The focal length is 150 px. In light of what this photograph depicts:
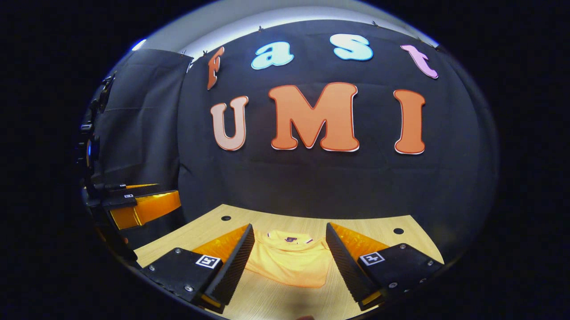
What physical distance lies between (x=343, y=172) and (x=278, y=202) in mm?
344

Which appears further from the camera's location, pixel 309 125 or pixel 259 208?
pixel 259 208

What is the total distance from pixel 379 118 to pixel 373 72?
0.222m

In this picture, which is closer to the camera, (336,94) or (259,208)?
(336,94)

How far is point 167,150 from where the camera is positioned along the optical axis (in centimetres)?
62.1

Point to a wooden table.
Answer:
(398, 238)

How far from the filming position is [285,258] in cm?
37.0

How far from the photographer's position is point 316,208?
0.625 m

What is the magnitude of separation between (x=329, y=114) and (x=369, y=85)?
0.727ft

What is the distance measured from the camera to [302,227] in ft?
1.876

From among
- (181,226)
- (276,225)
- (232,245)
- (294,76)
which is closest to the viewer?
(232,245)

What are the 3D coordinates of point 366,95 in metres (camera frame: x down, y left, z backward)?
(-0.289, -0.299, -0.414)

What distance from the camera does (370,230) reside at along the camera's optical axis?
1.524 ft

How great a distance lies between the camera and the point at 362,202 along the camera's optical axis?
0.547m

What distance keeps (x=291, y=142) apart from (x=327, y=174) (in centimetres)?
20.4

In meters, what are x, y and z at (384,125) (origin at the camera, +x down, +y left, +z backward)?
(-0.161, -0.365, -0.424)

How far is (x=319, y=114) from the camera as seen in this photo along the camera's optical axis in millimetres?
495

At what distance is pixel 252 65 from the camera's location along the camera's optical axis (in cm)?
51.7
